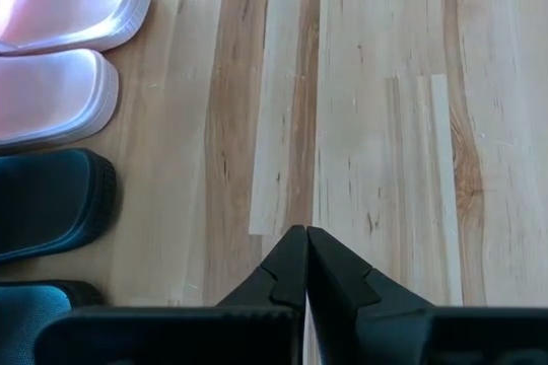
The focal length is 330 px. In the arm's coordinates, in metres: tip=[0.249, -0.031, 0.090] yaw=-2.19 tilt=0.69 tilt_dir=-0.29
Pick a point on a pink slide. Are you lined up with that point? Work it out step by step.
Pink slide: pixel (17, 26)
Where the gripper would land if it went straight down: (340, 263)
Error right in the picture: about -0.289 m
Error up in the picture: about 0.223 m
Picture right, in the arm's axes = (cos(yaw), sin(yaw)) = (cos(-2.19), sin(-2.19)) = (-0.580, -0.814)
Picture up, in the arm's axes = (-sin(yaw), cos(yaw)) = (0.814, -0.580)
Move = error right * picture right + error up * picture up = -0.289 * (-0.580, -0.814) + 0.223 * (0.814, -0.580) = (0.349, 0.106) m
Target = tip + move = (0.249, -0.031) + (0.349, 0.106) = (0.598, 0.075) m
Distance to move = sqrt(0.349^2 + 0.106^2) = 0.365 m
Lined up (within 0.02 m)? 0.365 >= 0.02, so no
